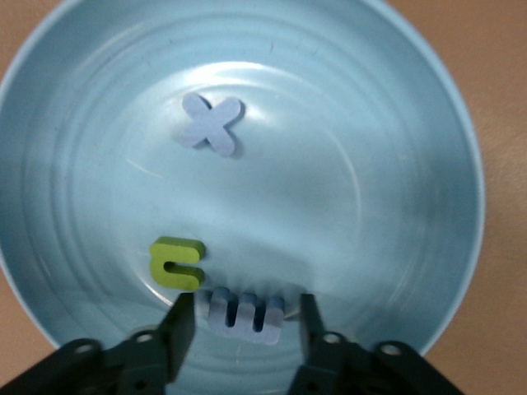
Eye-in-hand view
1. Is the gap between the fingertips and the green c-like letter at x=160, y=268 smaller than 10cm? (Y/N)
Y
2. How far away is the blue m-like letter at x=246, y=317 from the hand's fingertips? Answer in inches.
0.4in
